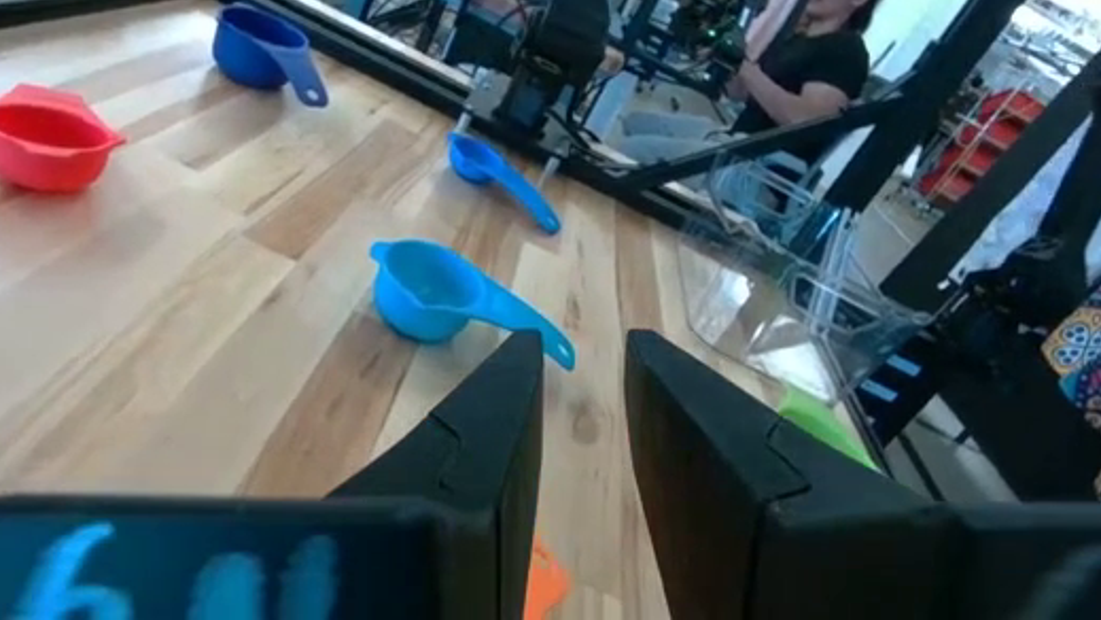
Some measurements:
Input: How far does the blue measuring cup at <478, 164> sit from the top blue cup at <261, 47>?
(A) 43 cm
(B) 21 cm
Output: B
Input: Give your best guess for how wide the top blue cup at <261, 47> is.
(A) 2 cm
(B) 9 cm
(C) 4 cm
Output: B
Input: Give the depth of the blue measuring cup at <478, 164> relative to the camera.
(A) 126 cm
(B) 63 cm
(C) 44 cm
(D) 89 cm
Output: B
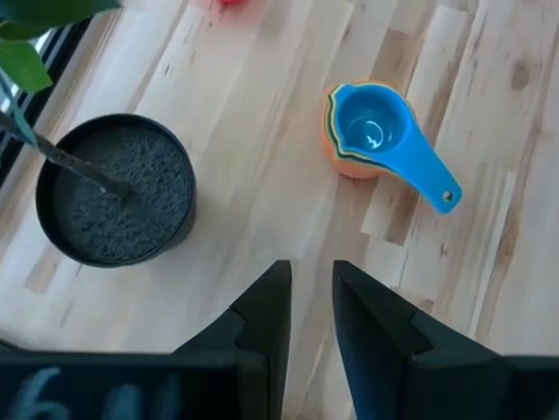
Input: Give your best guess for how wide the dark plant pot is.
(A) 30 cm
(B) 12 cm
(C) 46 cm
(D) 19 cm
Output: B
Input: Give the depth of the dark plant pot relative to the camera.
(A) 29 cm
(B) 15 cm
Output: A
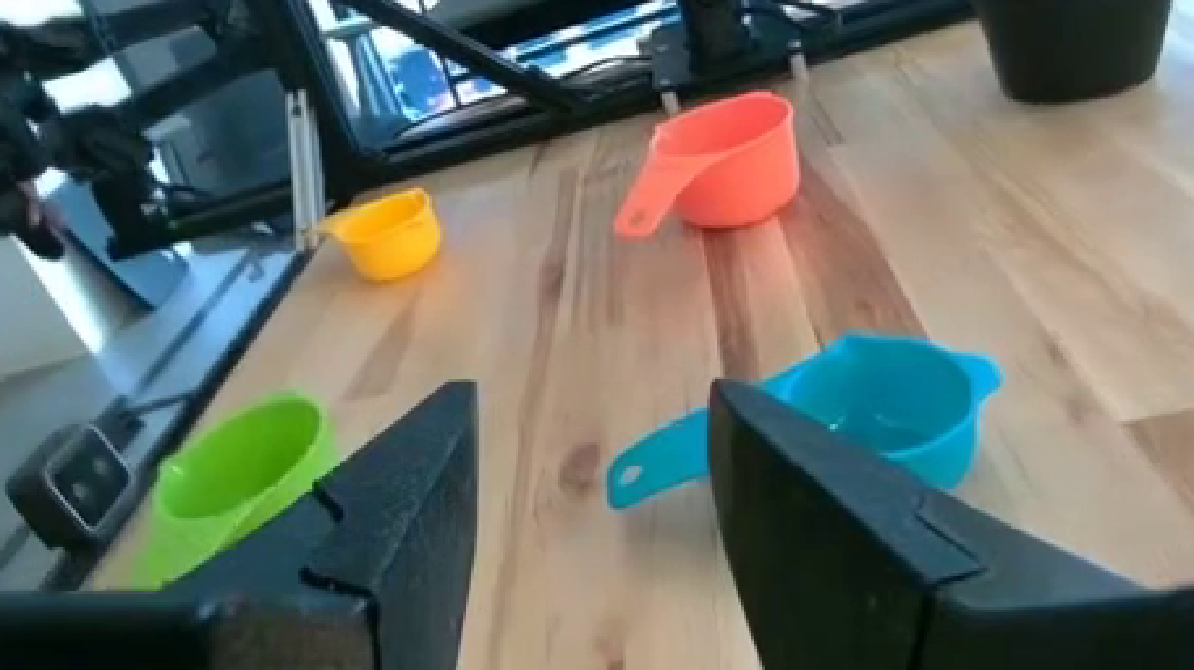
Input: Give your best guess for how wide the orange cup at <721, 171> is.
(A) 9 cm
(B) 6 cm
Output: A
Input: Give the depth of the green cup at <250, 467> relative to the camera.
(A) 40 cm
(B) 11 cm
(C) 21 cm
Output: A
